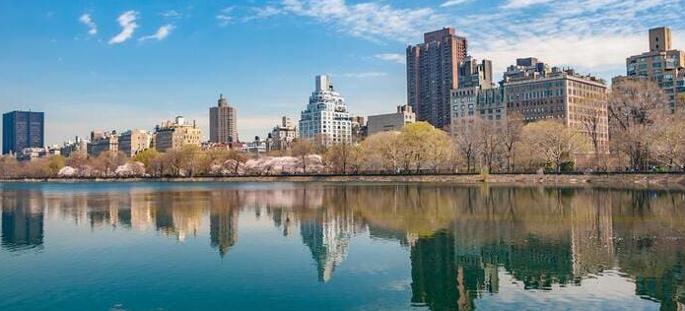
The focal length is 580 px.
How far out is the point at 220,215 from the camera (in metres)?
50.0

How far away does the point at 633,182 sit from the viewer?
7970 centimetres

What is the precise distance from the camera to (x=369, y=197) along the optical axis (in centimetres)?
6818

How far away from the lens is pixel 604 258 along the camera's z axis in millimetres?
26982

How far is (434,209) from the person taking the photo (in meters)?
51.7

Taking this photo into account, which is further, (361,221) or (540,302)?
(361,221)

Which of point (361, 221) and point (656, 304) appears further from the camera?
point (361, 221)

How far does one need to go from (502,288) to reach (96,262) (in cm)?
1910

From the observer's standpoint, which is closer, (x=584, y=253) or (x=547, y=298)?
(x=547, y=298)

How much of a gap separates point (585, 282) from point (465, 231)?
46.4ft

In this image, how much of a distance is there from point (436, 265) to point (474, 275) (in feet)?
8.31

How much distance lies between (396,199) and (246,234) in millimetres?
30188

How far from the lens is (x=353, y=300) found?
20.7m

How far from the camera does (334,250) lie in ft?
102

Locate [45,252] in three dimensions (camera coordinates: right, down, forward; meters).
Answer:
(-16.02, 5.24, 31.29)

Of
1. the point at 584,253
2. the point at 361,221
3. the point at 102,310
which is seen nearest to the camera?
the point at 102,310

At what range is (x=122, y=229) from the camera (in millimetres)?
40605

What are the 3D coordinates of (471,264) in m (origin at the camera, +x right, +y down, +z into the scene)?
(5.87, 4.95, 26.35)

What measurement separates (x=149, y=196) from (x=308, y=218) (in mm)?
40221

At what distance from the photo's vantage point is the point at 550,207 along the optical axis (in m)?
50.4

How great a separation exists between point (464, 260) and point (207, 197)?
52.2m

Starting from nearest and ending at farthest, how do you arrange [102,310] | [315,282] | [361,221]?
[102,310]
[315,282]
[361,221]

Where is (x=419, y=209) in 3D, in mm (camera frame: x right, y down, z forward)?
(6922, 4840, 52151)
